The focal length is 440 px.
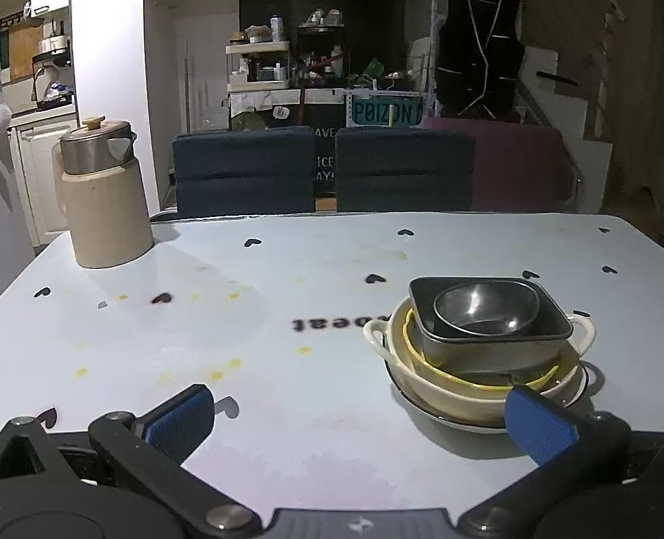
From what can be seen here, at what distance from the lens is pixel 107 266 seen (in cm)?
66.7

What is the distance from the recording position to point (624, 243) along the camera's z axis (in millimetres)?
737

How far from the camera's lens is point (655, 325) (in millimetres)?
499

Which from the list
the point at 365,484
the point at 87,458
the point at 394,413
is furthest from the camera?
the point at 394,413

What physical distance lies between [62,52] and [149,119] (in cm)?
77.5

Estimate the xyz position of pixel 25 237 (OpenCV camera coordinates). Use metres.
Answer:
(-1.016, -0.116, 1.201)

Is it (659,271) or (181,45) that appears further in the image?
(181,45)

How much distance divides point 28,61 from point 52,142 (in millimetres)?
791

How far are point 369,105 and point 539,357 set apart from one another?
204.5 cm

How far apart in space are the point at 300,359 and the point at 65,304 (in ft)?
1.24

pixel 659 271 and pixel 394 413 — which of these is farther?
pixel 659 271

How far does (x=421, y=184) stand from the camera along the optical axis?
1.17 meters

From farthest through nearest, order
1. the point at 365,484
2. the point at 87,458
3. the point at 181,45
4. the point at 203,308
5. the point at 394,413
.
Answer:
the point at 181,45 > the point at 203,308 > the point at 394,413 > the point at 365,484 > the point at 87,458

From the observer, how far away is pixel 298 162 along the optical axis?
1.14 meters

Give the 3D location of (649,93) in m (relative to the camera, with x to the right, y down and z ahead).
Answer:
(2.171, -1.265, 2.301)

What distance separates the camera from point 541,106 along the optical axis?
2.12m

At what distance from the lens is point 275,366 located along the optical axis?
463 millimetres

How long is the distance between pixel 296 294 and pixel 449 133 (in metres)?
0.76

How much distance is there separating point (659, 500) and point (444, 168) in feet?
3.88

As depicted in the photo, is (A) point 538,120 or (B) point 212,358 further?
(A) point 538,120

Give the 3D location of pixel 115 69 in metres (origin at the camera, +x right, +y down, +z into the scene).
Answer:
(-1.166, -1.068, 1.976)

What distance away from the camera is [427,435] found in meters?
0.37

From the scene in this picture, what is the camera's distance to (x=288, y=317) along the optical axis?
0.54 meters
